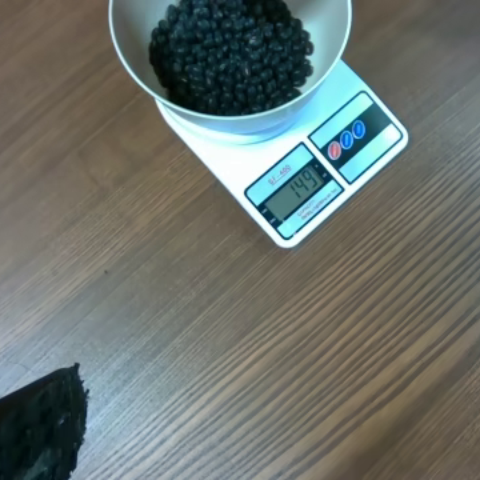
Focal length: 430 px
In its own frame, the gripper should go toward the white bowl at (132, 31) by 12.0 centimeters left and 7.2 centimeters up.
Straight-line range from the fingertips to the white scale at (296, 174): 28.3 centimeters.
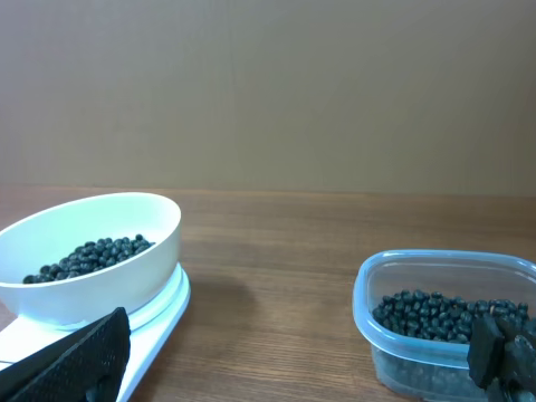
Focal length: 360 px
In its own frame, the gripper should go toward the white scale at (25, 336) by 25.3 centimeters left and 17.4 centimeters down.
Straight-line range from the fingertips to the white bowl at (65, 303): 25.8 centimeters.
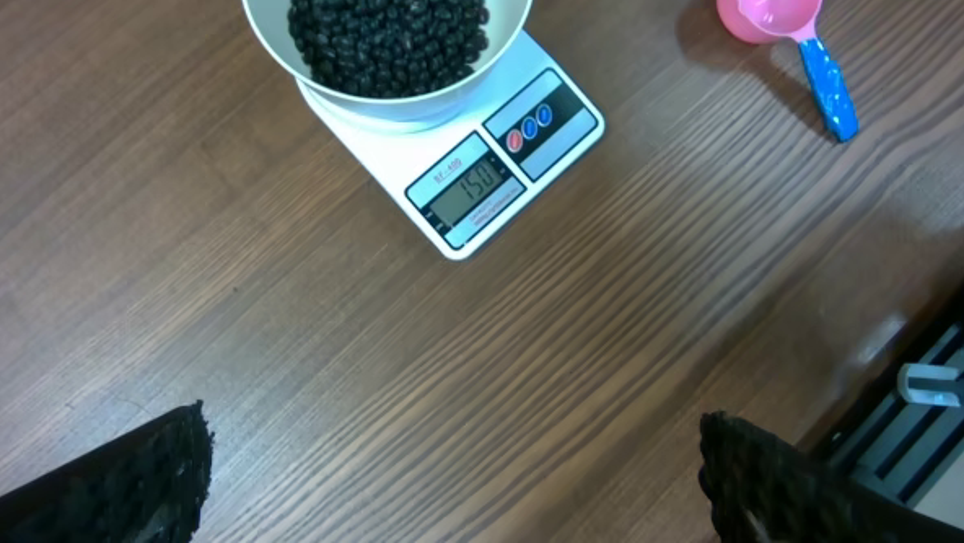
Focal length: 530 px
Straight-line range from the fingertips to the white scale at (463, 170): 28.2 centimeters.
